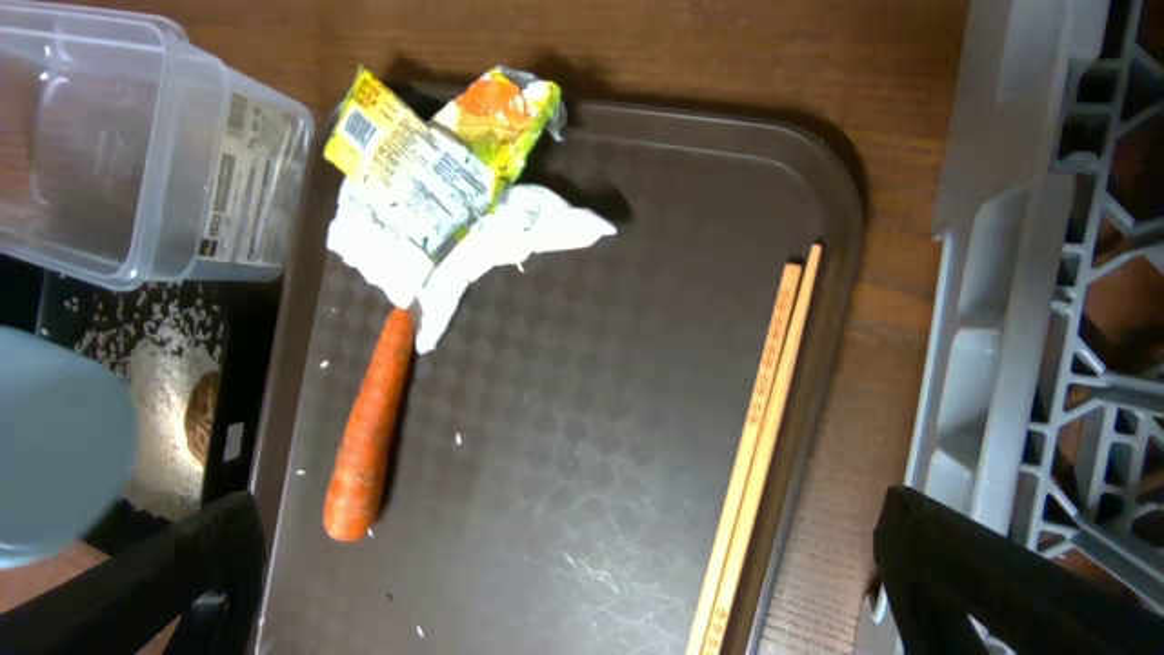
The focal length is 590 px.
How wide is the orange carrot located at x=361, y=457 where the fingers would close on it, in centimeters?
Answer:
2.4 centimeters
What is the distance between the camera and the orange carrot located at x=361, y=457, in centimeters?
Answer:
31.7 centimeters
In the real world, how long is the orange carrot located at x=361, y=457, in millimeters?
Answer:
130 millimeters
